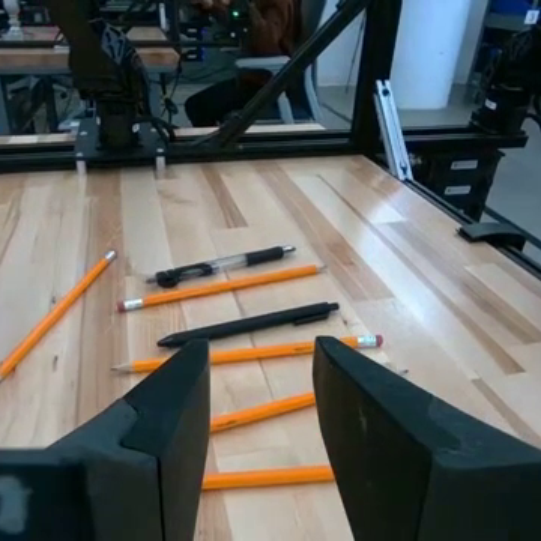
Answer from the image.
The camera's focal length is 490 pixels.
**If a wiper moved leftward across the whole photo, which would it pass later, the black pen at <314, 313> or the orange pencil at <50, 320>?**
The orange pencil.

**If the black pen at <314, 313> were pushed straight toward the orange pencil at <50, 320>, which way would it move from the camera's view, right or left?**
Left.

